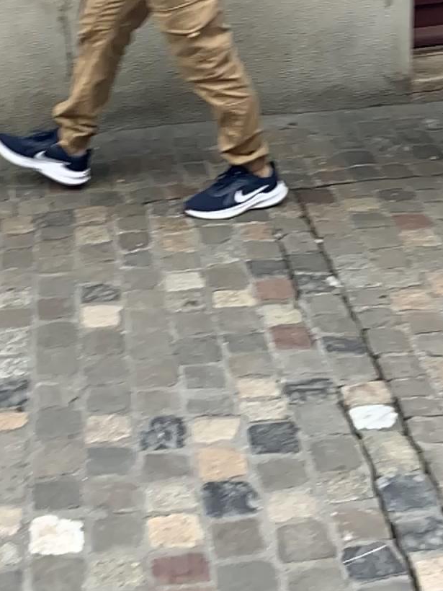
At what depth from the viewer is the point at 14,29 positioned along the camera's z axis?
333 centimetres

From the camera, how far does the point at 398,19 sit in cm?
373

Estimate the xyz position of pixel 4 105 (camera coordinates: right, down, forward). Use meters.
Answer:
(-0.66, -0.58, 3.45)

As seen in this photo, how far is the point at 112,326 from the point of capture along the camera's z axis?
263cm

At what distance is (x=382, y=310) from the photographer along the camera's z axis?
8.80ft

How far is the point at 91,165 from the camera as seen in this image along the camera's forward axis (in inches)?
130

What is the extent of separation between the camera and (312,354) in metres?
2.53

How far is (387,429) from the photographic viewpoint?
230 centimetres

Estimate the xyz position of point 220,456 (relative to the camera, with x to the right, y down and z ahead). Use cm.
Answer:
(0, 30, 223)

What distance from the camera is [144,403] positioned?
2.38 metres

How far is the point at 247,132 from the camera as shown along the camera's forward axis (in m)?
3.02
